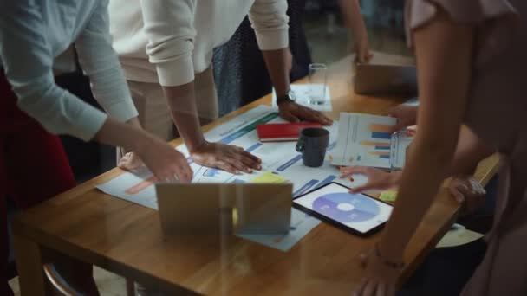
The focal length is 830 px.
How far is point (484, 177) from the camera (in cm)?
198.9
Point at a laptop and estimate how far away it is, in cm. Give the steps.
Position in the image: (224, 208)
Opposite edges: (159, 208), (290, 209)
Apparent size = sqrt((290 - 159)^2 + (209 - 208)^2) = 131 px
Physical size: about 28.1 cm
Distance = focal length * physical size / apparent size = 830 * 28.1 / 131 = 178.0 cm
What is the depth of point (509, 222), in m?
1.66
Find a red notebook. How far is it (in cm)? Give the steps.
Position in the image: (283, 131)
Opposite edges: (258, 134), (321, 125)
Apparent size = sqrt((321 - 258)^2 + (134 - 125)^2) = 64 px
Physical size: about 17.1 cm
Distance = focal length * physical size / apparent size = 830 * 17.1 / 64 = 221.8 cm
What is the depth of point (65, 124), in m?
1.81
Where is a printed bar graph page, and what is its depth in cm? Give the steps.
Position in the image: (363, 140)
Opposite edges: (332, 153), (396, 122)
Apparent size = sqrt((396 - 332)^2 + (153 - 122)^2) = 71 px
Physical size: about 19.1 cm
Distance = focal length * physical size / apparent size = 830 * 19.1 / 71 = 223.3 cm
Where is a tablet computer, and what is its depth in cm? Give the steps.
Position in the image: (345, 209)
Opposite edges: (296, 197), (387, 219)
Apparent size = sqrt((387 - 296)^2 + (219 - 197)^2) = 94 px
Physical size: about 21.3 cm
Distance = focal length * physical size / apparent size = 830 * 21.3 / 94 = 188.1 cm
